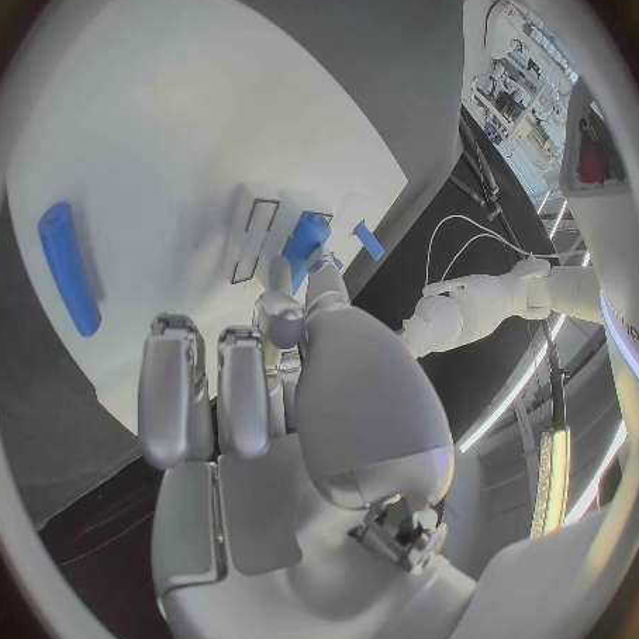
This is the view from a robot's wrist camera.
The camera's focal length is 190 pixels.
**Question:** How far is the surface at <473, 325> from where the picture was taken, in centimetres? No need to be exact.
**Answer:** ~31 centimetres

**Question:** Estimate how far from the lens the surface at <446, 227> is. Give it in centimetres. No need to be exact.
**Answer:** ~58 centimetres

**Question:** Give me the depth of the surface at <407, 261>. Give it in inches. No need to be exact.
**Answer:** ~27 inches

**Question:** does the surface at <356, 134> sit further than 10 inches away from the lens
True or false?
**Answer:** false

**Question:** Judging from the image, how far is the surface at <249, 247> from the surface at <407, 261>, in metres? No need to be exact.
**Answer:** ~0.70 metres

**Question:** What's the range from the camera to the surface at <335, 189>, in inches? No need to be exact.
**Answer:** ~6 inches

